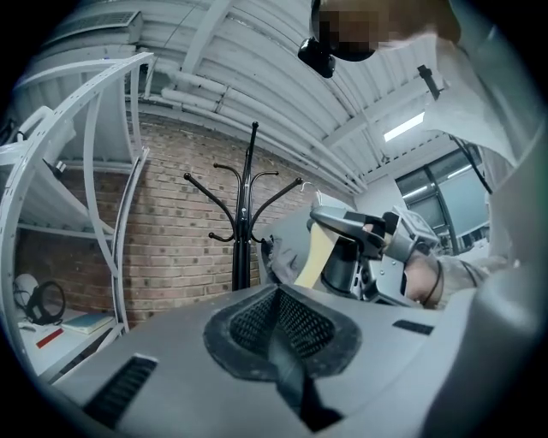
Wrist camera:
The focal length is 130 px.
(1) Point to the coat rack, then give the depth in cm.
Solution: <245, 214>, 41.1cm
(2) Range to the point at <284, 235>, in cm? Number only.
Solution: 67.3
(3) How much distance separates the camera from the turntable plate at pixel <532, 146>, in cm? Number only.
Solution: no turntable plate in this image
